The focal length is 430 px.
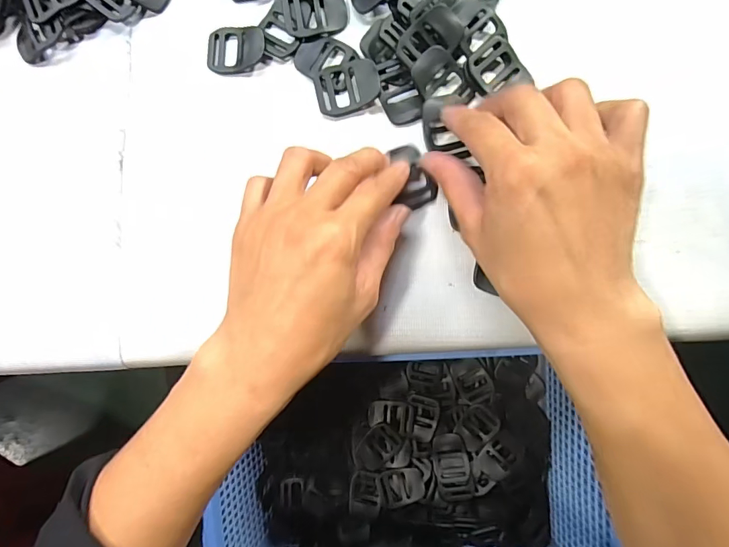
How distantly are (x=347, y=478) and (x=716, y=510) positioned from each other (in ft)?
0.827

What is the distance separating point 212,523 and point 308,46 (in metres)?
0.349

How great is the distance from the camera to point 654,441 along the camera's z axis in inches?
7.68

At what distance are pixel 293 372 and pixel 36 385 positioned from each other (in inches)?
44.34

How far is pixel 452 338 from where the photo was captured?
25.6 cm

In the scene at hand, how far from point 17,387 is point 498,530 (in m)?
1.132

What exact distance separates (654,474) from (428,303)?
0.416 ft

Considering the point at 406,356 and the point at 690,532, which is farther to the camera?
the point at 406,356

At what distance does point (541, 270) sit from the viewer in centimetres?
19.3

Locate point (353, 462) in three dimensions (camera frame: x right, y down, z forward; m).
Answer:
(-0.011, 0.161, 0.374)

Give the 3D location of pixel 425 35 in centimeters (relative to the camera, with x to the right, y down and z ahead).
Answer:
(3.5, -13.8, 25.1)

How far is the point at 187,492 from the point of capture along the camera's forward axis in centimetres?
19.8

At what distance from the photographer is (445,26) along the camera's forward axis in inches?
9.69

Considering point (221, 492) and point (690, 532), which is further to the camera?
point (221, 492)

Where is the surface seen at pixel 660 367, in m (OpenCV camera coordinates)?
(0.128, 0.041, 0.198)

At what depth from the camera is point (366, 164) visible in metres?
0.225

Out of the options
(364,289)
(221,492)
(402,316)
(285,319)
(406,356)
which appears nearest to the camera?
(285,319)

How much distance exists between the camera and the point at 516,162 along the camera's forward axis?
0.597 ft

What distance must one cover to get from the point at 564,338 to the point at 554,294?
0.067 ft

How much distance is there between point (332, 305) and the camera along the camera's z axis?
0.641 ft

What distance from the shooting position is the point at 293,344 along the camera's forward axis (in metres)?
0.193

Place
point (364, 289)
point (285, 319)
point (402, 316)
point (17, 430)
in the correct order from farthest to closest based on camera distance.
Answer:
point (17, 430), point (402, 316), point (364, 289), point (285, 319)

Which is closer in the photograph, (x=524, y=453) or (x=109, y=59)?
(x=109, y=59)
